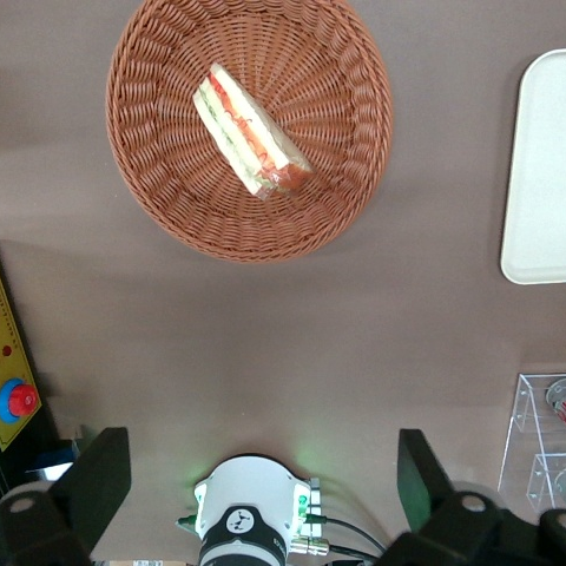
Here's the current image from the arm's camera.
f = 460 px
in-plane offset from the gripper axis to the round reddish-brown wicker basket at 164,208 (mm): 140 left, 84 up
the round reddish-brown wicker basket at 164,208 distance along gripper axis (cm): 37.0
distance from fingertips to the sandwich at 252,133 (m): 0.328
